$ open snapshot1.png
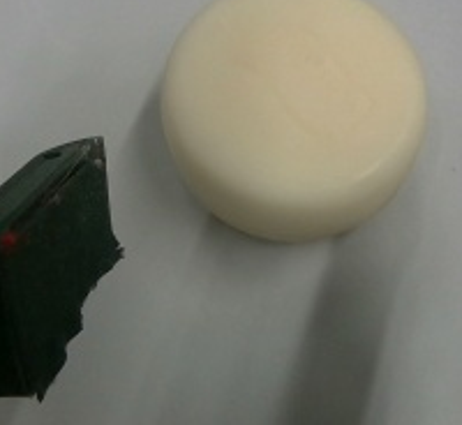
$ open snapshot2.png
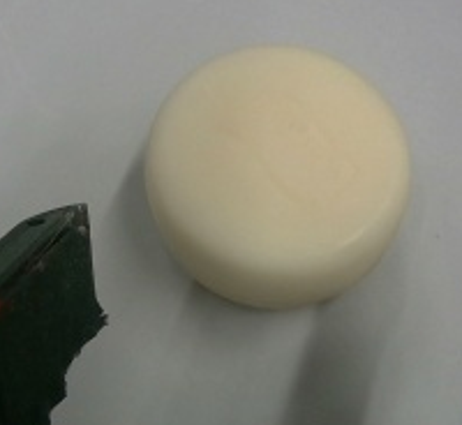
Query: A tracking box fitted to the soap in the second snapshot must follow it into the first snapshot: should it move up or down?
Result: up
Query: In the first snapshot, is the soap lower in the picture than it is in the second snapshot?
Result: no
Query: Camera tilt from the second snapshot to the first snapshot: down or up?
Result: down
